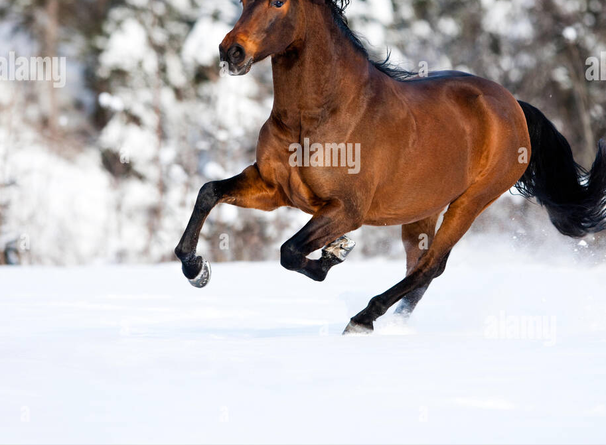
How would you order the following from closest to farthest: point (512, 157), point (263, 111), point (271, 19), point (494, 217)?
point (271, 19) < point (512, 157) < point (494, 217) < point (263, 111)

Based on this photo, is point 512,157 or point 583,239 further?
point 583,239

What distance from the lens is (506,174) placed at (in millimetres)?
6289

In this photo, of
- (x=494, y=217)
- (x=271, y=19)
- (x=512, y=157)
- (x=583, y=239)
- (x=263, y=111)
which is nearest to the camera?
(x=271, y=19)

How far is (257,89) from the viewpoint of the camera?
15998 millimetres

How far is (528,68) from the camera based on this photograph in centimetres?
1737

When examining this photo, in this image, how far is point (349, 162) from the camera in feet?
16.9

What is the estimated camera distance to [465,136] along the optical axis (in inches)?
232

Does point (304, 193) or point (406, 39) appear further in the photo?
point (406, 39)

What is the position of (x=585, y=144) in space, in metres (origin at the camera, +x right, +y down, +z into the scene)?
(4.97, -1.36, 16.90)

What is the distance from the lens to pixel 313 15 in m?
5.11

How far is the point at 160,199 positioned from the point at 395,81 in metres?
8.35

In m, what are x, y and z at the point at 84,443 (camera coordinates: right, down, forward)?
(-0.66, 0.67, 2.96)

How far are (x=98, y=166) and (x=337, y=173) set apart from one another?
40.7 ft

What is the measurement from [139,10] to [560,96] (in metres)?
8.55

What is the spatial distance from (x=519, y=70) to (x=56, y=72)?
8078 millimetres

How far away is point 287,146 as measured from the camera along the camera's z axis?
16.9 feet

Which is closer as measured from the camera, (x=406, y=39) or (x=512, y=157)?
(x=512, y=157)

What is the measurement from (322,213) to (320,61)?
807 mm

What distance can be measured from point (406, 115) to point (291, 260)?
1.12m

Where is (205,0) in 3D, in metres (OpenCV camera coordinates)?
(-1.96, -4.46, 19.34)

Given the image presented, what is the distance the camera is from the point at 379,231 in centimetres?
1364
